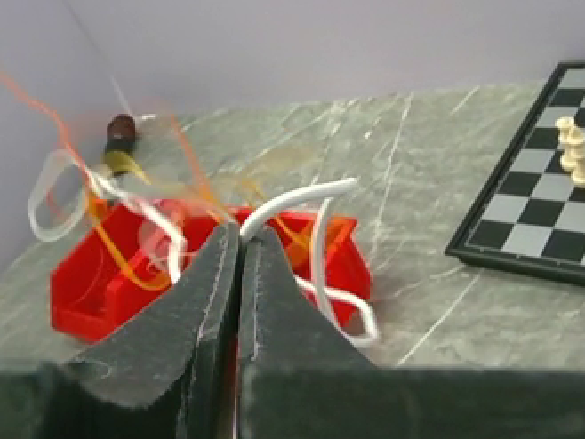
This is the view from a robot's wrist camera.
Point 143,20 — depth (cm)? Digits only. 110.4
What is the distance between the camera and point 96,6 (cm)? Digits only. 113.1
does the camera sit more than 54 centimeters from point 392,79 yes
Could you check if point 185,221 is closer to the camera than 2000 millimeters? yes
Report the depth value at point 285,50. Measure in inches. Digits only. 39.7
